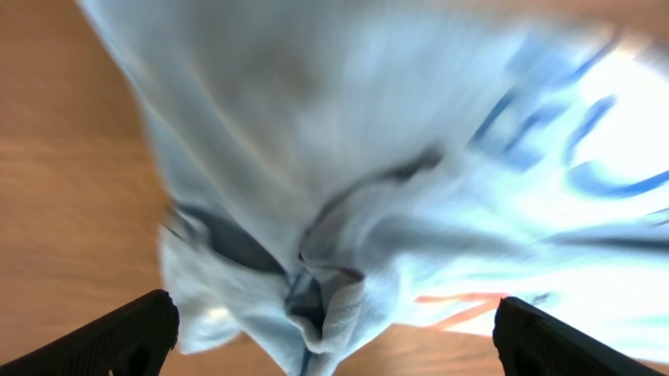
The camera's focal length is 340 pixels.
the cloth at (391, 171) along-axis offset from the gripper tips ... 82 mm.
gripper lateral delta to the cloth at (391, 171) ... 28 mm right.
